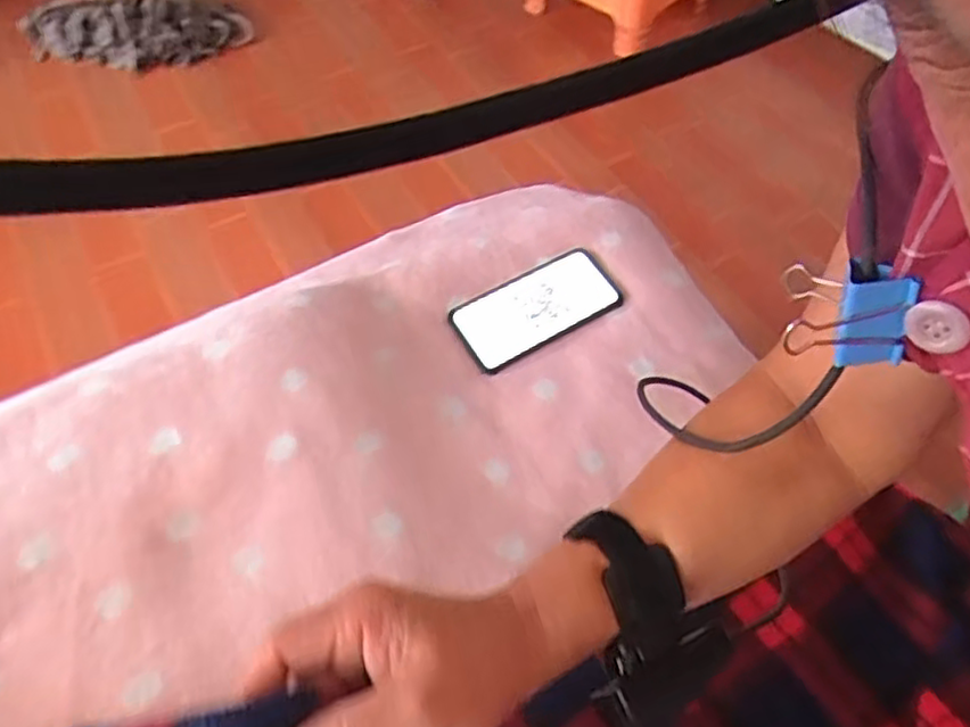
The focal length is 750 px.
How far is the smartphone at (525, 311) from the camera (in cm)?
73.4
